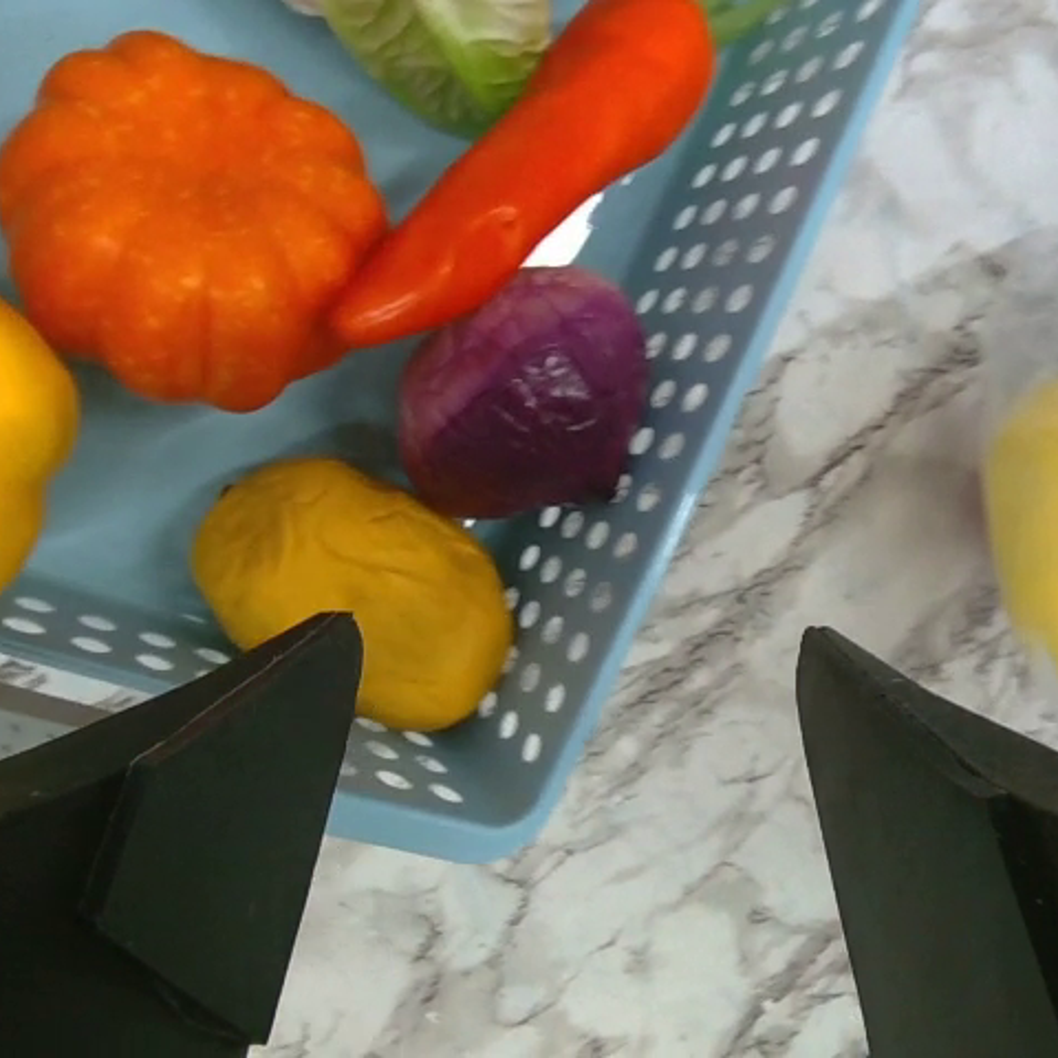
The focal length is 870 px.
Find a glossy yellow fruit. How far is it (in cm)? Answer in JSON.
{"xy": [309, 538], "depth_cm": 21.4}
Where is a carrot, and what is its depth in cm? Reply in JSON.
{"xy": [618, 87], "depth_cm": 21.6}
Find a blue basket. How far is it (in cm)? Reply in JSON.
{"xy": [706, 232], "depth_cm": 26.0}
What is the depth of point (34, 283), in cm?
17.2
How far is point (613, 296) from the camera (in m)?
0.223
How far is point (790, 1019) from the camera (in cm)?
40.6
